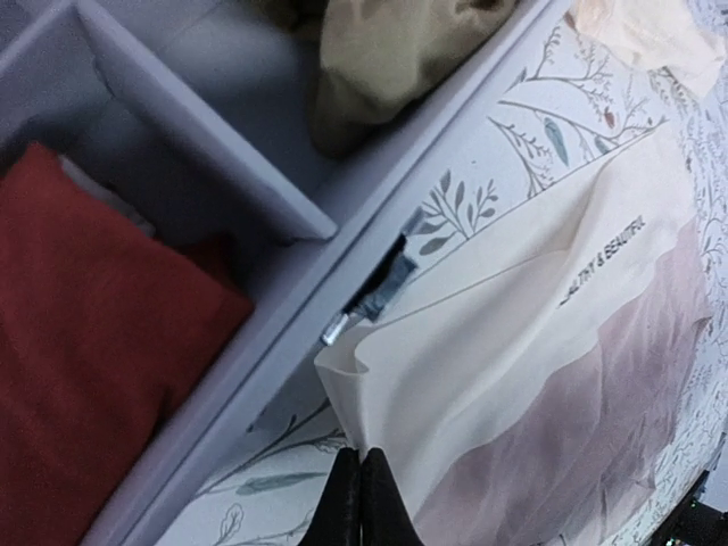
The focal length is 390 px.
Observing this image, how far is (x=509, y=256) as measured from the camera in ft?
0.45

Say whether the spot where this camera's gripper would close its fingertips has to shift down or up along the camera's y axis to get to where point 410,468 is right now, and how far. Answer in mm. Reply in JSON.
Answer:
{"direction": "down", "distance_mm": 21}

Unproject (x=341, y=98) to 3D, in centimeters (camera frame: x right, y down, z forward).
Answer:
(-0.4, -3.3, 7.1)

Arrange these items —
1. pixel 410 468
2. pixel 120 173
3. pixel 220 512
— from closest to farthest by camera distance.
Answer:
pixel 120 173 → pixel 220 512 → pixel 410 468

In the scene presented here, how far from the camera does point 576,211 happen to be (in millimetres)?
152

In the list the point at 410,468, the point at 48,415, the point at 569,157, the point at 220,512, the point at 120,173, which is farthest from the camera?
the point at 569,157

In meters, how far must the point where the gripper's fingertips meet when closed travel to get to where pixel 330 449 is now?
0.02

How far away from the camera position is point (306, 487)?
11.2 centimetres

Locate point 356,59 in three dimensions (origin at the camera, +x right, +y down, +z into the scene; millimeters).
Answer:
(-1, -36, 60)

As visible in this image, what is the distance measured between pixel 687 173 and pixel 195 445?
33.3 centimetres

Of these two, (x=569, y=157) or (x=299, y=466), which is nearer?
(x=299, y=466)

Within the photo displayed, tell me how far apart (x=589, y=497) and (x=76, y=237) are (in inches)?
11.30

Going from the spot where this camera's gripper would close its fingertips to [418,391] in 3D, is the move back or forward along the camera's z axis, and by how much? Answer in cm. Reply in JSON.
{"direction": "forward", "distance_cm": 3.2}

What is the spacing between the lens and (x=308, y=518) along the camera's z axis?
0.372 feet

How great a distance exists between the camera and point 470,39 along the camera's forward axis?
0.245 ft

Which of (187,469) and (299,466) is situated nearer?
(187,469)

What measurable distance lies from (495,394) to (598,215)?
98mm

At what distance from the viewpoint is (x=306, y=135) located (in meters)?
0.10

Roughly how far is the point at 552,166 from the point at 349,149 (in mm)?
97

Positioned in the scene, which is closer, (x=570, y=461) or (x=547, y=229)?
(x=547, y=229)

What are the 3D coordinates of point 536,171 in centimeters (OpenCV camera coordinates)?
(7.0, -3.8, 14.0)

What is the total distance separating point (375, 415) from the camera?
4.72 inches

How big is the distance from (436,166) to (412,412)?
0.299 ft

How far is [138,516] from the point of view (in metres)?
0.05

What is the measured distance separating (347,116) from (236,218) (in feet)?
0.12

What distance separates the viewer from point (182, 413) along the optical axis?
0.06m

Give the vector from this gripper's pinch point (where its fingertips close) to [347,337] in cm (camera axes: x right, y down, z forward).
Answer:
(-0.4, -3.1, 2.0)
